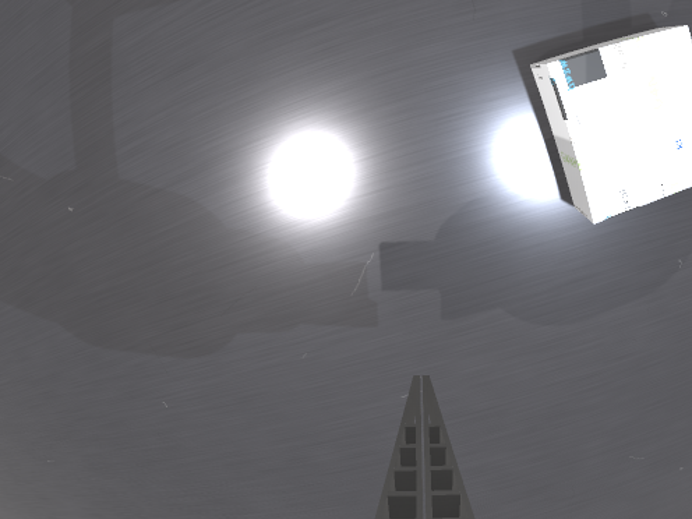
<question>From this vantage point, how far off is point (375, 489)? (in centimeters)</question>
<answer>25 centimetres</answer>
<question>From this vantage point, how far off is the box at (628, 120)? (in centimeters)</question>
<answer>14 centimetres</answer>
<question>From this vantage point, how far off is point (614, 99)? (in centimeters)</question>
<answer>14 centimetres</answer>
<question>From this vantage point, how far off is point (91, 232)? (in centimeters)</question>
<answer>21 centimetres</answer>
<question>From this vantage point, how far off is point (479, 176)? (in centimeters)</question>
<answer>18 centimetres</answer>
